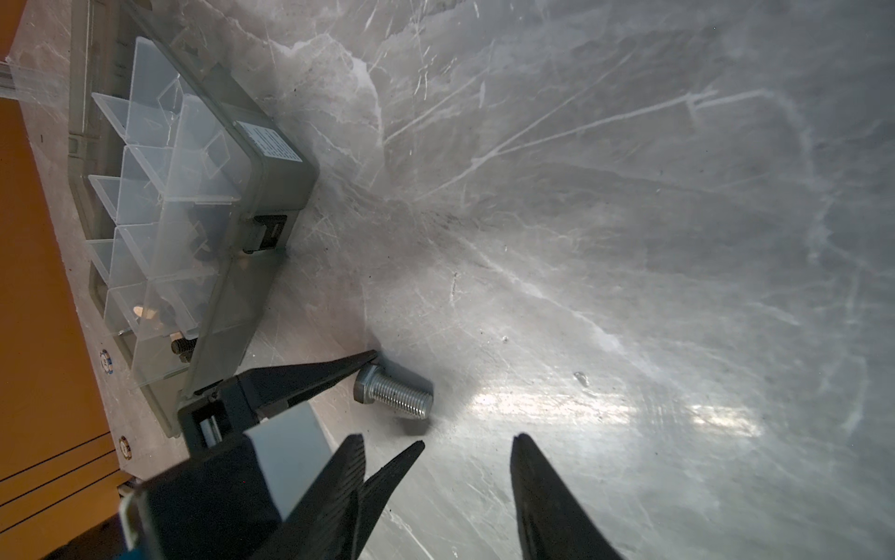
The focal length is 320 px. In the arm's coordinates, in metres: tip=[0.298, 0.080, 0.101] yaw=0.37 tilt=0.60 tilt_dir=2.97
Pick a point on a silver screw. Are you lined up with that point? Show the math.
Silver screw: at (374, 388)
Where the gripper would land if lowered straight down: (517, 345)
Gap right in the picture ≈ -0.088 m
Gap up in the picture ≈ -0.040 m
Picture right, in the arm's axes = (cos(yaw), sin(yaw)) = (cos(0.37), sin(0.37)) = (0.932, 0.362)
Picture up, in the arm's axes = (-sin(yaw), cos(yaw)) = (-0.362, 0.932)
Move = gap right · picture right + gap up · picture up = -0.088 · (0.932, 0.362) + (-0.040) · (-0.362, 0.932) = (-0.068, -0.069) m
Target = tip + move = (0.298, 0.080) + (-0.068, -0.069) = (0.230, 0.011) m
Distance to move = √((-0.068)² + (-0.069)²) = 0.097 m
Lined up (within 0.02 m)? 0.097 ≥ 0.02, so no
